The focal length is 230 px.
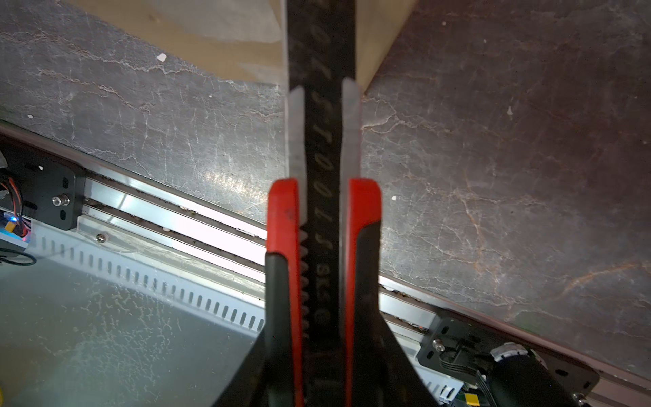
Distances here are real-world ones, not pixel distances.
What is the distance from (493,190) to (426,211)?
0.218 feet

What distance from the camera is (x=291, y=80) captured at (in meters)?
0.05

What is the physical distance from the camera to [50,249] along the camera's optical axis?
10.43 inches

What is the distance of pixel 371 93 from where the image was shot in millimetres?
211

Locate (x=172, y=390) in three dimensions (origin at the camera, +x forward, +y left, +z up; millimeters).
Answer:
(304, 197, -240)

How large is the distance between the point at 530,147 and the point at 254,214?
0.28 meters

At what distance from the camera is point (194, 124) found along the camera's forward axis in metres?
0.23

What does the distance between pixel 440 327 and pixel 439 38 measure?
0.28 metres

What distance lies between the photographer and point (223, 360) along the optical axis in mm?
289

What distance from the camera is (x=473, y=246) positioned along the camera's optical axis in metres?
0.24

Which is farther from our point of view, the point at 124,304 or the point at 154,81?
the point at 124,304

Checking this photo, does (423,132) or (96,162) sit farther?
(96,162)

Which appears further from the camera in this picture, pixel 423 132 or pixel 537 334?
pixel 537 334

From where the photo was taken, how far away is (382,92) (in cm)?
21.1

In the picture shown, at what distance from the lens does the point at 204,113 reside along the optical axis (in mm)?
222

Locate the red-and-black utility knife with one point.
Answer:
[322,176]

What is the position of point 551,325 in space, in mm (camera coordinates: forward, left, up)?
(259, -260, -135)

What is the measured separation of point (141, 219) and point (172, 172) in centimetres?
7.3
